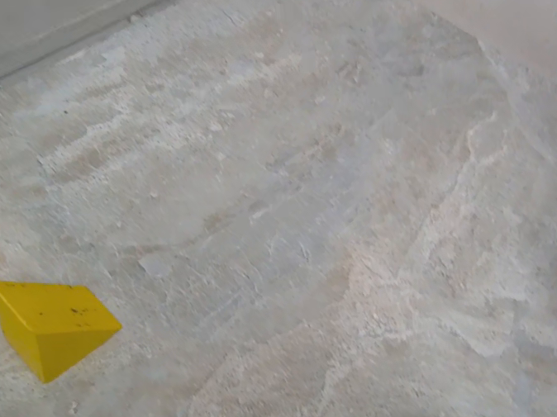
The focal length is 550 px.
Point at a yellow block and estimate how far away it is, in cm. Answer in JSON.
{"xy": [59, 321], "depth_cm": 22.2}
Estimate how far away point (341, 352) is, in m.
0.28
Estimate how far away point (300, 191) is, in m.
0.33
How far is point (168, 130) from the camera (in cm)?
33.9
